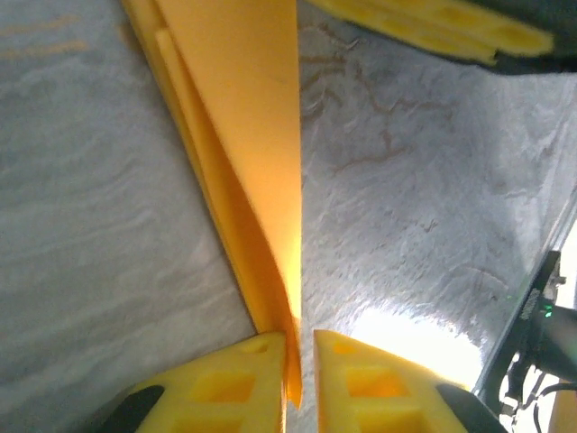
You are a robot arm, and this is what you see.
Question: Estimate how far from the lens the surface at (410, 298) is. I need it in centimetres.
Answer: 15.1cm

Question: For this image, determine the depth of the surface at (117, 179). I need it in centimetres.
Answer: 6.2cm

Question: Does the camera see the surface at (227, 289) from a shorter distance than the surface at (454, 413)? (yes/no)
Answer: no

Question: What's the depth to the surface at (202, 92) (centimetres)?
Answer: 6.4cm

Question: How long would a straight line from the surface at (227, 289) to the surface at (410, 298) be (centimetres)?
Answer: 9.7cm

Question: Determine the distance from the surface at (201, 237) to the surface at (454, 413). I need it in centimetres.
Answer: 5.6cm

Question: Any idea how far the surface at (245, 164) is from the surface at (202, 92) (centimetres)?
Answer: 1.6cm

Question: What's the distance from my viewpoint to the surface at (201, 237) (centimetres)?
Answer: 7.6cm

